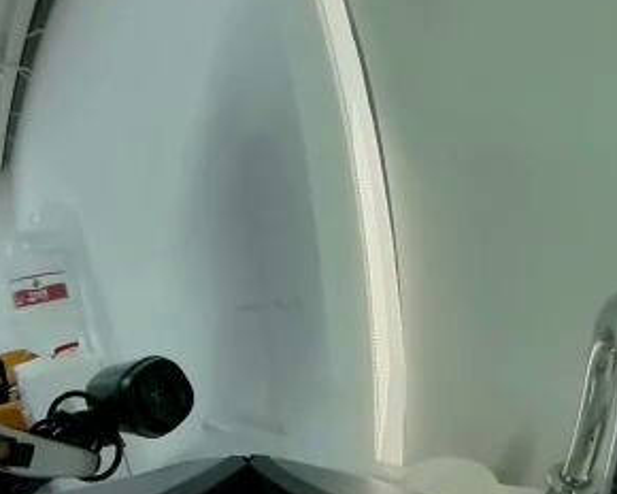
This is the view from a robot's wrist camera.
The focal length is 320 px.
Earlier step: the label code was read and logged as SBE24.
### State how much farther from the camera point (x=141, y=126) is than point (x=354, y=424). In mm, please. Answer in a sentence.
The depth of point (x=141, y=126) minus the depth of point (x=354, y=424) comes out to 221 mm.

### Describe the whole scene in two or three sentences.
The view shows pale, smooth wall-like surfaces with a bright, curved strip running down between them. At the lower left are a black cylindrical object, some dark looped cord and a pale item with a red and white label. A shiny, transparent object stands at the right edge.

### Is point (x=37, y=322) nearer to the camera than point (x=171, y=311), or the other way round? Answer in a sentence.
Between point (x=171, y=311) and point (x=37, y=322), the lens is nearest to point (x=171, y=311).

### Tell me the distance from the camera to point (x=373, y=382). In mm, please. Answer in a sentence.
Relative to the camera, point (x=373, y=382) sits at a depth of 443 mm.

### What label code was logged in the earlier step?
SBE24

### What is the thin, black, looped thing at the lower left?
A cable

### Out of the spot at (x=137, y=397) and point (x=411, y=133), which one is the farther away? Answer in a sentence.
As for the spot at (x=137, y=397) and point (x=411, y=133), the farther away is point (x=411, y=133).

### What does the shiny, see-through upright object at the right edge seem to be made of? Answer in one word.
Glass

